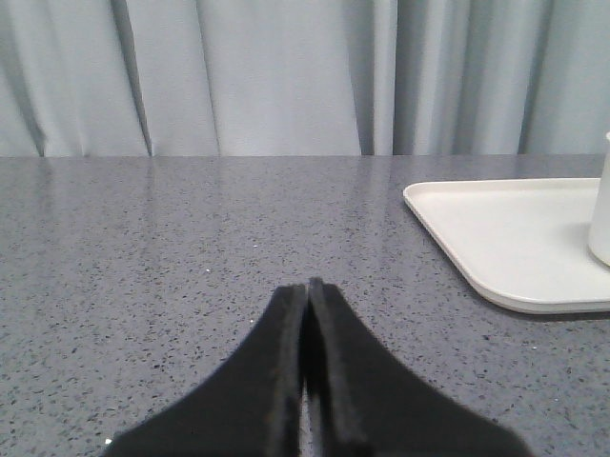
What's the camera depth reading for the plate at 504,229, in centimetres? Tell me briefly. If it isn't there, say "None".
The camera is 38.8 centimeters from the plate at 504,229.
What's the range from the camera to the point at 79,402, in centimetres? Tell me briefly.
The depth is 21.1 centimeters.
